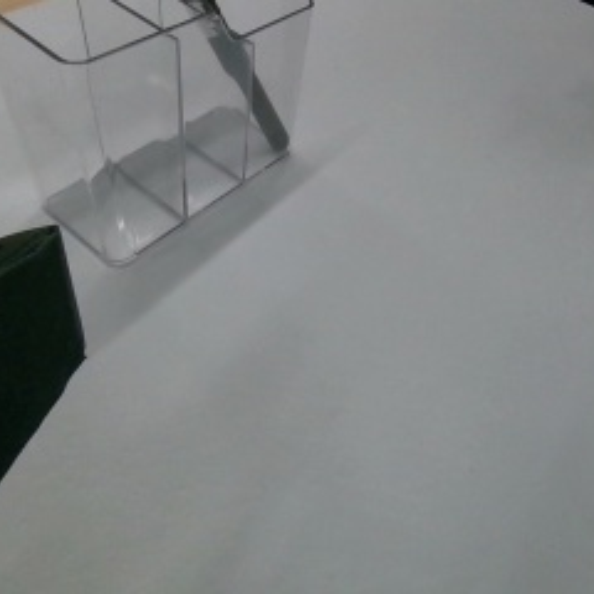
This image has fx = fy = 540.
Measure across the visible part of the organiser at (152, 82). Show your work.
Physical span ≈ 13.2 cm
Opposite edges: (21, 132), (290, 132)
Apparent span = 290 - 21 = 269 px
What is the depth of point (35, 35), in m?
0.209
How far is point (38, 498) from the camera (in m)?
0.184
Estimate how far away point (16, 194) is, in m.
0.264
